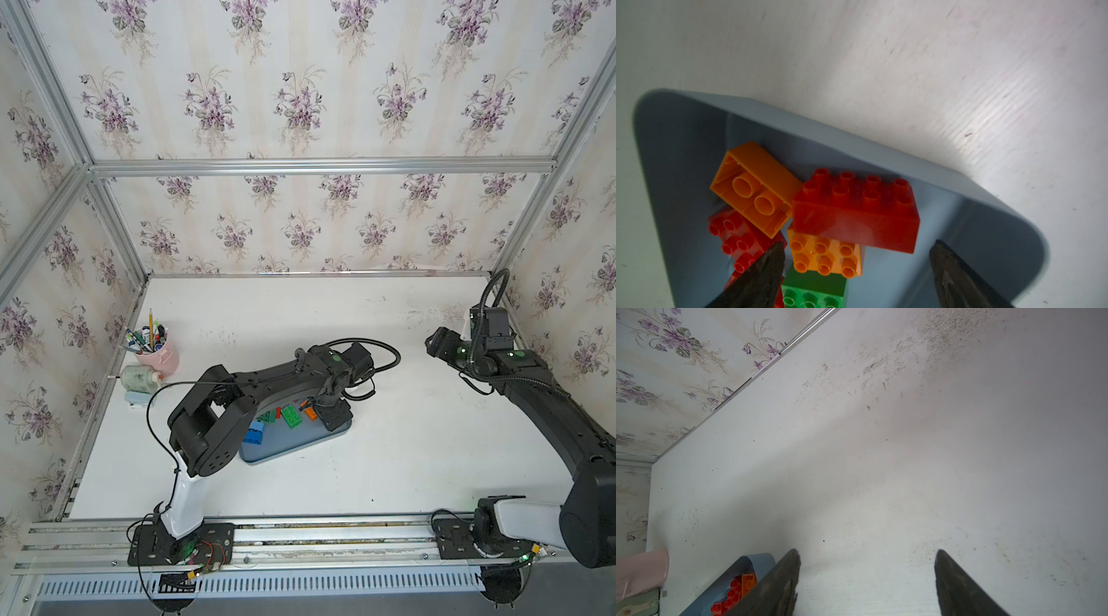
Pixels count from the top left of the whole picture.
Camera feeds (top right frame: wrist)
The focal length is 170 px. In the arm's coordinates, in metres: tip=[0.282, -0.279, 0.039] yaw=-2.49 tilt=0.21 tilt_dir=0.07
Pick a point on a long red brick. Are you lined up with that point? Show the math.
Long red brick: pixel (856, 213)
Spot straight below the gripper: (859, 249)
Gap right in the image ≈ -0.002 m
Gap up in the image ≈ 0.022 m
Image right, in the arm's axes = (cos(yaw), sin(yaw)) = (cos(-2.49), sin(-2.49)) = (-0.795, -0.606)
Image up, in the arm's axes = (-sin(yaw), cos(yaw)) = (0.606, -0.795)
Move = gap right × image right + gap up × image up = -0.002 × (-0.795, -0.606) + 0.022 × (0.606, -0.795) = (0.015, -0.016) m
New position = tip + move = (0.282, -0.279) + (0.015, -0.016) = (0.297, -0.295) m
Length of the move = √(0.015² + (-0.016)²) = 0.022 m
Lined up (within 0.02 m)? 0.022 ≥ 0.02, so no
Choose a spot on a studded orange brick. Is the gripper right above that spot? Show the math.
Studded orange brick: pixel (826, 256)
Spot straight below the gripper: (859, 249)
Gap right in the image ≈ -0.023 m
Gap up in the image ≈ -0.019 m
Image right, in the arm's axes = (cos(yaw), sin(yaw)) = (cos(-2.49), sin(-2.49)) = (-0.795, -0.606)
Image up, in the arm's axes = (-sin(yaw), cos(yaw)) = (0.606, -0.795)
Move = gap right × image right + gap up × image up = -0.023 × (-0.795, -0.606) + (-0.019) × (0.606, -0.795) = (0.007, 0.029) m
New position = tip + move = (0.282, -0.279) + (0.007, 0.029) = (0.289, -0.250) m
Length of the move = √(0.007² + 0.029²) = 0.030 m
Lined up (within 0.02 m)? 0.030 ≥ 0.02, so no
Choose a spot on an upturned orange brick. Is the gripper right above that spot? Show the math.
Upturned orange brick: pixel (755, 186)
Spot straight below the gripper: (859, 249)
Gap right in the image ≈ -0.064 m
Gap up in the image ≈ 0.027 m
Image right, in the arm's axes = (cos(yaw), sin(yaw)) = (cos(-2.49), sin(-2.49)) = (-0.795, -0.606)
Image up, in the arm's axes = (-sin(yaw), cos(yaw)) = (0.606, -0.795)
Move = gap right × image right + gap up × image up = -0.064 × (-0.795, -0.606) + 0.027 × (0.606, -0.795) = (0.067, 0.017) m
New position = tip + move = (0.282, -0.279) + (0.067, 0.017) = (0.349, -0.262) m
Length of the move = √(0.067² + 0.017²) = 0.069 m
Lined up (within 0.02 m)? 0.069 ≥ 0.02, so no
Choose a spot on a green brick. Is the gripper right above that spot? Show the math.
Green brick: pixel (812, 290)
Spot straight below the gripper: (859, 249)
Gap right in the image ≈ -0.035 m
Gap up in the image ≈ -0.050 m
Image right, in the arm's axes = (cos(yaw), sin(yaw)) = (cos(-2.49), sin(-2.49)) = (-0.795, -0.606)
Image up, in the arm's axes = (-sin(yaw), cos(yaw)) = (0.606, -0.795)
Move = gap right × image right + gap up × image up = -0.035 × (-0.795, -0.606) + (-0.050) × (0.606, -0.795) = (-0.002, 0.061) m
New position = tip + move = (0.282, -0.279) + (-0.002, 0.061) = (0.280, -0.218) m
Length of the move = √((-0.002)² + 0.061²) = 0.061 m
Lined up (within 0.02 m)? 0.061 ≥ 0.02, so no
